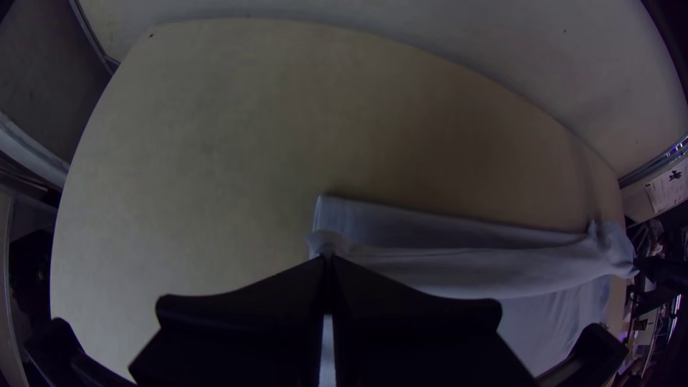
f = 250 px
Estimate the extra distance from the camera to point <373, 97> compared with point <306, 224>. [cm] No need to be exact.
Approximately 5 centimeters.
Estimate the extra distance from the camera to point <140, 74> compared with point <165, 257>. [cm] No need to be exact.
Approximately 4 centimeters.
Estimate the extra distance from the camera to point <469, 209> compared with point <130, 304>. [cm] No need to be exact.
Approximately 7 centimeters.
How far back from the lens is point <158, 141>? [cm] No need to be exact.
Approximately 19 centimeters.
